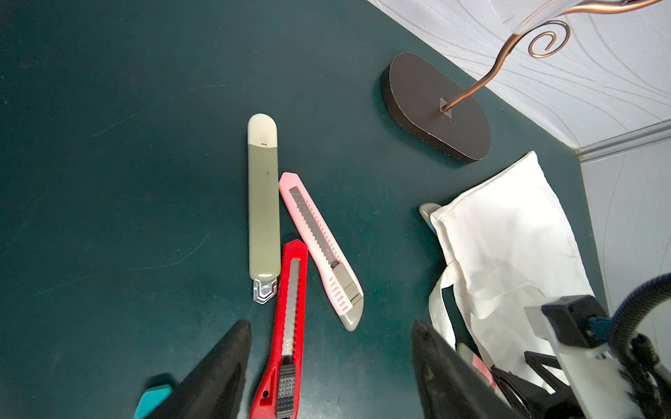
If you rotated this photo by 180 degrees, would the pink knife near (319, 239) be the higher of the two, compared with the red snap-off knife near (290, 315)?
no
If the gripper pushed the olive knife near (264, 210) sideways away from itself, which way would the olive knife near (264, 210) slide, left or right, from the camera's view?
left
